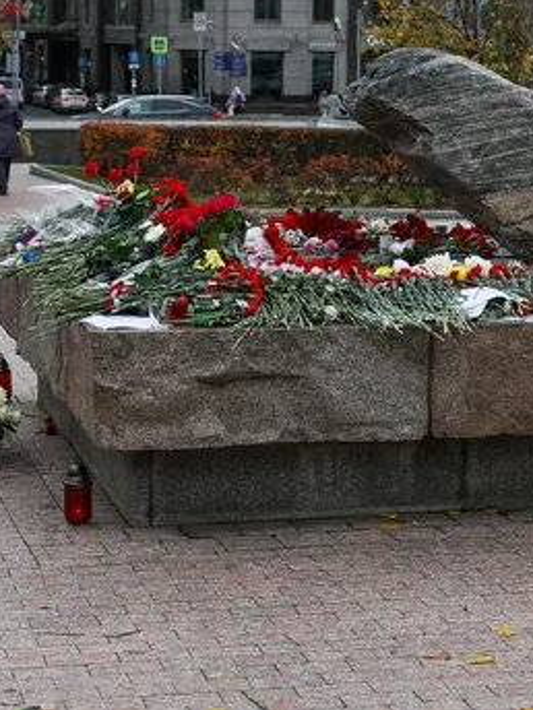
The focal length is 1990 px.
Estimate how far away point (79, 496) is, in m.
8.102
